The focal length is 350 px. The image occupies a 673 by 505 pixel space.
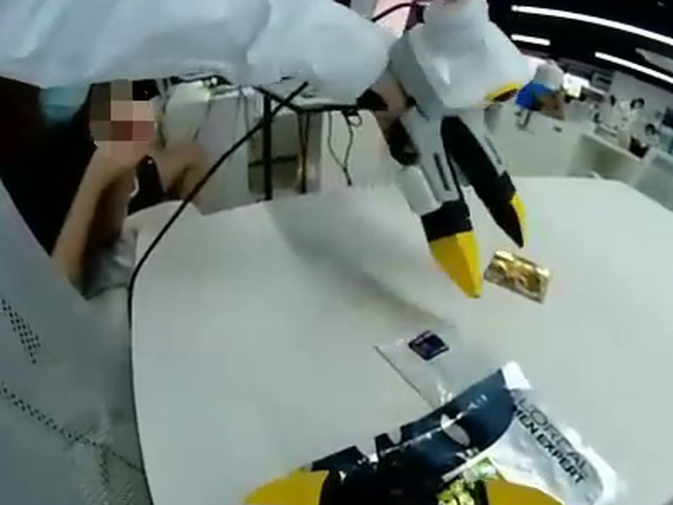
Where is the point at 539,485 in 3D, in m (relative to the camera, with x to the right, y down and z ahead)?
(0.104, 0.123, 0.134)

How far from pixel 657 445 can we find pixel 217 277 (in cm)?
37.5

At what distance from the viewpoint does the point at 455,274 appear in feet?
0.746

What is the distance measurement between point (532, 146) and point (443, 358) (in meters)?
2.711

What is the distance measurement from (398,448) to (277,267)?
0.638 feet

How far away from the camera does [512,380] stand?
7.83 inches

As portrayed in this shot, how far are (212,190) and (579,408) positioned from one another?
1.636 m

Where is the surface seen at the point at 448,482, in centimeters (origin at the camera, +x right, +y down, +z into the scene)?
(5.2, 11.4, 14.2)

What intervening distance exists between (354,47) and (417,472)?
26.0 cm

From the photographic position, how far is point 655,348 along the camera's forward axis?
0.727ft

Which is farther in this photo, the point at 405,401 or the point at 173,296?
the point at 173,296

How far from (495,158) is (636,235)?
43.1 centimetres

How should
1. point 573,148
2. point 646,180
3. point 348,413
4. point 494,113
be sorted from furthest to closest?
point 494,113 > point 573,148 > point 646,180 > point 348,413

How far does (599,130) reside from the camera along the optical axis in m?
2.087

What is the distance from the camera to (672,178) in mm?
1107

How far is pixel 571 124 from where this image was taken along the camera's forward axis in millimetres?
2048

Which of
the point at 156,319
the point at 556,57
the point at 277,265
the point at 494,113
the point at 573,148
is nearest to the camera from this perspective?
the point at 156,319

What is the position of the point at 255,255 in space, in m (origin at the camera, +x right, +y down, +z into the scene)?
(-0.077, 0.001, 0.331)

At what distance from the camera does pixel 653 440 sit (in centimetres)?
14.3

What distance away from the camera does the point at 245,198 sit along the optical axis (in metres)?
1.816

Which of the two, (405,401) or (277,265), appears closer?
(405,401)

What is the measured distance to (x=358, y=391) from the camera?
199 millimetres

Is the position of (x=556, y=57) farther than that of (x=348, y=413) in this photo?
Yes
